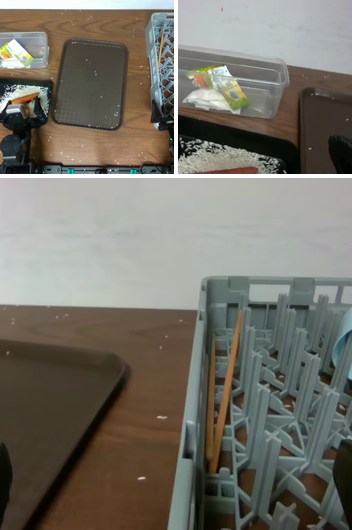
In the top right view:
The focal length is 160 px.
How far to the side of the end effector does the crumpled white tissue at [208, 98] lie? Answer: 9.8 centimetres left
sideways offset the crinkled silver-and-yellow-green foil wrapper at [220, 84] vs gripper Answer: 6.6 centimetres left
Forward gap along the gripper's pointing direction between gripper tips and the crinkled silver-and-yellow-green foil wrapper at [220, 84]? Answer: about 20.2 centimetres
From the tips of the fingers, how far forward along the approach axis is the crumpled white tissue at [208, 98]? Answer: about 21.5 centimetres
